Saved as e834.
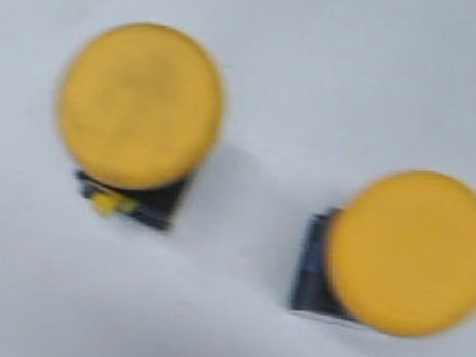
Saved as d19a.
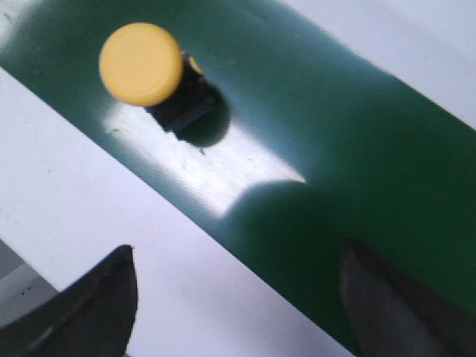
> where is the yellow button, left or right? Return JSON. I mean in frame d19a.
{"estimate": "left"}
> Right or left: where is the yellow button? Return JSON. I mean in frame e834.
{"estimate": "left"}
